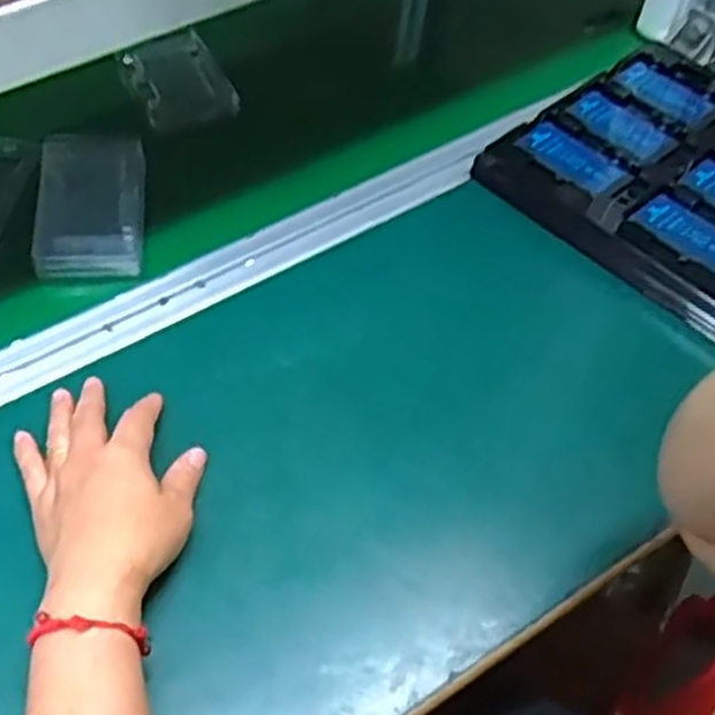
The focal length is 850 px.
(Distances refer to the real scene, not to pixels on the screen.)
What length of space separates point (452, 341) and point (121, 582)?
291 mm

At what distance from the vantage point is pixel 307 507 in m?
0.50

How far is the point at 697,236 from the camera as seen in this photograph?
0.64 m

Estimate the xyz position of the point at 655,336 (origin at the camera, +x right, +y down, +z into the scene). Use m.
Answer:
(0.201, -0.009, 0.622)

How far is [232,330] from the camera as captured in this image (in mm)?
566

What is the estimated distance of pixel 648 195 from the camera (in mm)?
664

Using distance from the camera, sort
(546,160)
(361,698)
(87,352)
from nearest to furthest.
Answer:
(361,698)
(87,352)
(546,160)

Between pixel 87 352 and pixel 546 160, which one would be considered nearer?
pixel 87 352

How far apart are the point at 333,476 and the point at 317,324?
12.0cm

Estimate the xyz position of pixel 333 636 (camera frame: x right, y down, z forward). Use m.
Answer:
(-0.014, 0.154, 0.451)

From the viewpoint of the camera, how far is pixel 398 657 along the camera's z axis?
445 mm

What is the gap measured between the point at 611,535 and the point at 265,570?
0.671 feet

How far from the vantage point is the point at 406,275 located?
0.64 meters

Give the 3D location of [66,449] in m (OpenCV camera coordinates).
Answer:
(-0.167, 0.053, 0.466)

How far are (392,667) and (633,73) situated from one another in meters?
0.53

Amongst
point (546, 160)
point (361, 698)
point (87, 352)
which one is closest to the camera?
point (361, 698)

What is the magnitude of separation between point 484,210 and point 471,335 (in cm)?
11.9

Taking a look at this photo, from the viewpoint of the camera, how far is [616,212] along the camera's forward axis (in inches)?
25.76

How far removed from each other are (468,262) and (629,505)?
21.5cm

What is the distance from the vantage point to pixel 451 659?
449 mm

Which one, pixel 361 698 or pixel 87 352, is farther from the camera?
pixel 87 352

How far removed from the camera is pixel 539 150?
687 mm
